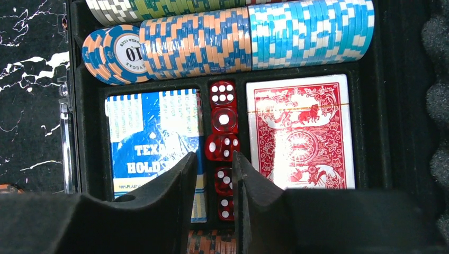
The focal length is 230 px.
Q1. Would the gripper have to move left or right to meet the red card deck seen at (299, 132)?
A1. right

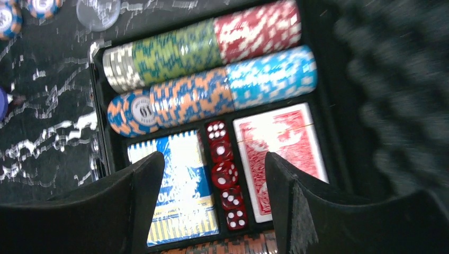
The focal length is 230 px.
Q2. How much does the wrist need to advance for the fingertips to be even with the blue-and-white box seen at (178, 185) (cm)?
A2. 0.9 cm

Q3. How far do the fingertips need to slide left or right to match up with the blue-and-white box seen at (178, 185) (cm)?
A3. left 3.3 cm

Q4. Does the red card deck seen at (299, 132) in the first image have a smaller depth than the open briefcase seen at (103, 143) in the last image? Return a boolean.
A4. true

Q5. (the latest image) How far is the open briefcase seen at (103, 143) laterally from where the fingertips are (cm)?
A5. left 10.0 cm

